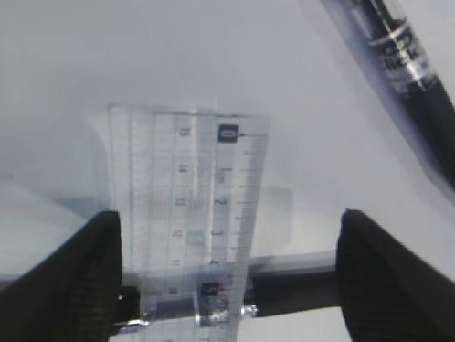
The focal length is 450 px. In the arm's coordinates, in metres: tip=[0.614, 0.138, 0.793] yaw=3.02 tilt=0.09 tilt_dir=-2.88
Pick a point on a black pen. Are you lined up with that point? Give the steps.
Black pen: pixel (295, 293)
Where the gripper would land: (225, 208)
Error right in the image ≈ 0.022 m
Error up in the image ≈ -0.028 m
Image right, in the arm's axes = (cos(yaw), sin(yaw)) = (cos(3.02), sin(3.02)) = (-0.993, 0.121)
Image up, in the arm's axes = (-sin(yaw), cos(yaw)) = (-0.121, -0.993)
Move = error right × image right + error up × image up = 0.022 × (-0.993, 0.121) + (-0.028) × (-0.121, -0.993) = (-0.018, 0.030) m
Goal = tip + move = (0.614, 0.138) + (-0.018, 0.030) = (0.596, 0.168) m
Distance to move = √((-0.018)² + 0.030²) = 0.035 m
Lined up (within 0.02 m)? 0.035 ≥ 0.02, so no
